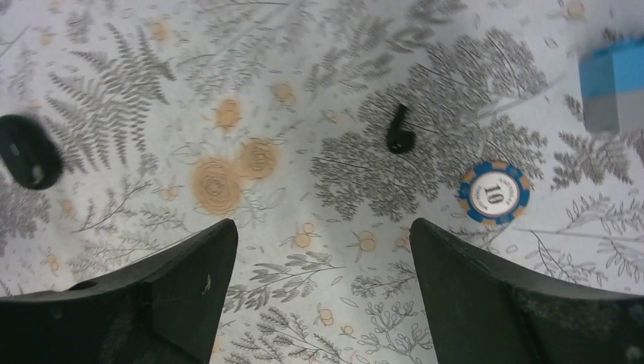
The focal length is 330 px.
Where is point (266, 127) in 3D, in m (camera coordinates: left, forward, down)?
(0.042, 0.233, -0.042)

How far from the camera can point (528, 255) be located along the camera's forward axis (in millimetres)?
206

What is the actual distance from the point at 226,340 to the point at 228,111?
0.188 metres

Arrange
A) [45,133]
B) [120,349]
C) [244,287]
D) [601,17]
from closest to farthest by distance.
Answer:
[120,349]
[601,17]
[244,287]
[45,133]

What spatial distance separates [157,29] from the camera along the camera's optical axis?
240mm

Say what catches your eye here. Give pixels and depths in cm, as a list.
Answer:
- blue poker chip [494,191]: 20.2 cm
- loose earbud [399,130]: 20.9 cm

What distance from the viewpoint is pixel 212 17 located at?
0.228m

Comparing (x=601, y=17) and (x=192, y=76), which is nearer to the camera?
(x=601, y=17)

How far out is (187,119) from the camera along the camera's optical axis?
9.73 inches

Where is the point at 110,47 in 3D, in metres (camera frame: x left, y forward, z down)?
(0.167, 0.252, -0.108)

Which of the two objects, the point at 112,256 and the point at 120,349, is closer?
the point at 120,349

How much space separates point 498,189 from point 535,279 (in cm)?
13.5

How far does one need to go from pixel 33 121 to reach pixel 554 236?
0.413m

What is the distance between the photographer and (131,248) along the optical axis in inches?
11.11

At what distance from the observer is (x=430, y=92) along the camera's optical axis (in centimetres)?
20.3

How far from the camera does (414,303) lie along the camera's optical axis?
0.754 ft

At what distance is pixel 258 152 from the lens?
0.238 meters

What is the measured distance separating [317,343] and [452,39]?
23.4 cm
